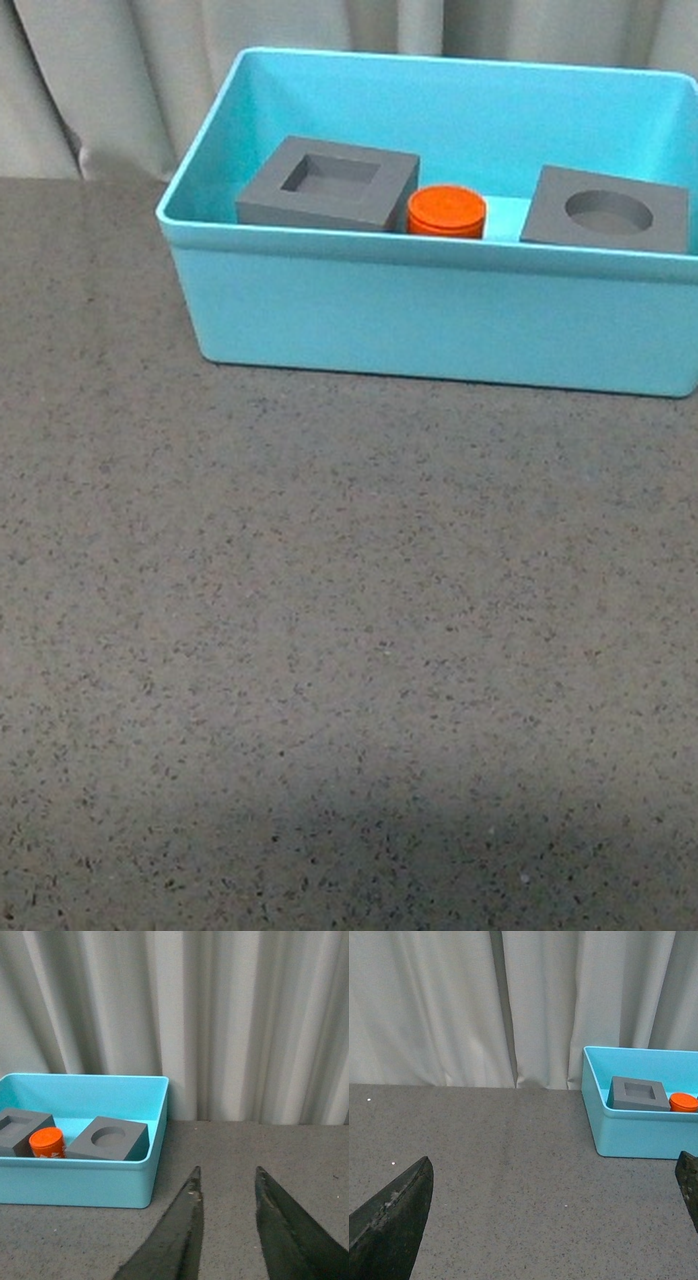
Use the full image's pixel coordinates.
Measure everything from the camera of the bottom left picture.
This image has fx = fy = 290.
closest to cam between the point at 18,1057 and the box seen at 67,1182? -> the box seen at 67,1182
How much larger is the depth of the point at 196,986 than that of the point at 158,1252? -> 16.7 inches
Is the point at 63,1070 at a shallower depth than the point at 188,1262? Return a boolean. -> false
So how far away from us is the point at 206,1218 in this picture? -> 15.8 inches
Estimate how far from the lens the point at 103,971 is. -> 19.0 inches
How long would a straight line from the point at 63,1070 to the box seen at 67,1182 be? -> 11.2 inches
Measure the straight-line distance from the point at 103,971 to the point at 158,1252. -> 19.7 inches
